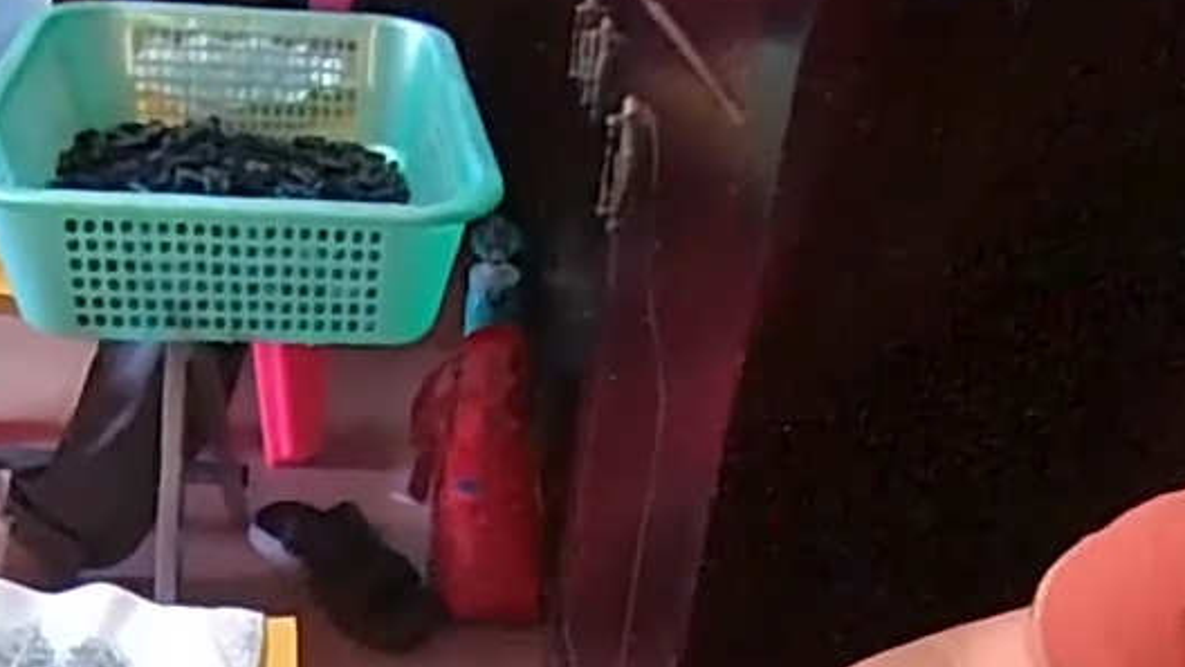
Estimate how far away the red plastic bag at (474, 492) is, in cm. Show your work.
Opposite edges: (467, 335), (488, 625)
Real span ≈ 29.7 cm
Span in pixels = √((488 − 467)² + (625 − 335)²) = 291 px
Focal length ≈ 1280 px
Depth = focal length × real span ÷ span in pixels = 1280 × 29.7 ÷ 291 = 130.6 cm
